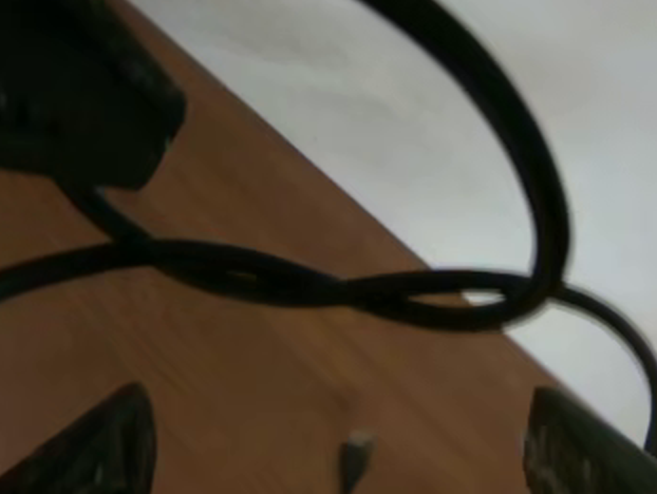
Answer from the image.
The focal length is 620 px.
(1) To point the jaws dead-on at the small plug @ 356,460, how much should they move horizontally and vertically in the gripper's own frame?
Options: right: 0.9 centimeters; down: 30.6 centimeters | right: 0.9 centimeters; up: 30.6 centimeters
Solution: right: 0.9 centimeters; down: 30.6 centimeters
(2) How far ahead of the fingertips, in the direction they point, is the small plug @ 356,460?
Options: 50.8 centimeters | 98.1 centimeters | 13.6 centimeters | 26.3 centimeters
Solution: 26.3 centimeters
